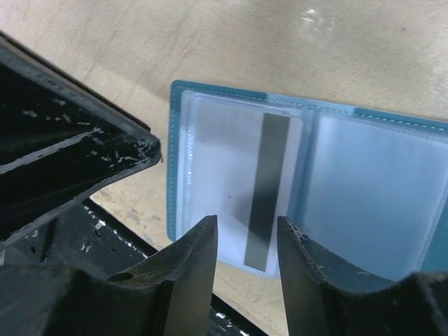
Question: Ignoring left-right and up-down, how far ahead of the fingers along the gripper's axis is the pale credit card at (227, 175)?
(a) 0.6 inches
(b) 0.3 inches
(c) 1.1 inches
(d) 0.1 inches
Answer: c

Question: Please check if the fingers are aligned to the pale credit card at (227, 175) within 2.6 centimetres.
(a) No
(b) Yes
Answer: b

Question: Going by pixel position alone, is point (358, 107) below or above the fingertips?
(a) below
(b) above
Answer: b

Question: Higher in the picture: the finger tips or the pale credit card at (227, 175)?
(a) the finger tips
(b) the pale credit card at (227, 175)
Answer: b

